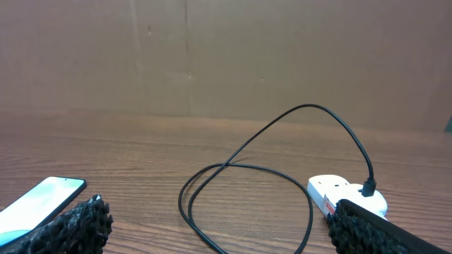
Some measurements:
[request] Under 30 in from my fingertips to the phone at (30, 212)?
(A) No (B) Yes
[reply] B
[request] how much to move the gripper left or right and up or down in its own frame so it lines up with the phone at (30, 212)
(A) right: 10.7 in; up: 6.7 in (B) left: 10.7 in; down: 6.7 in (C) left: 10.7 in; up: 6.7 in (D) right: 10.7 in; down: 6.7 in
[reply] B
